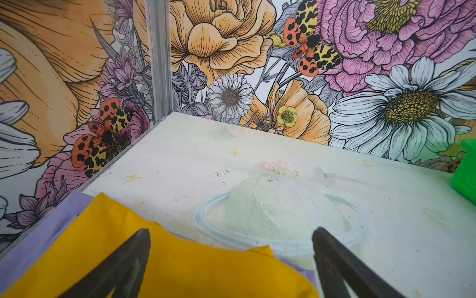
Gripper-frame vertical error to the yellow cloth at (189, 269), in cm? Number only. Use signs: + is down.
5.1
What's the camera's distance to the yellow cloth, in cm? Number only.
12.8
What side-to-side motion aligns the claw with the yellow cloth, in cm? Number only. Positive means right.
-3.2
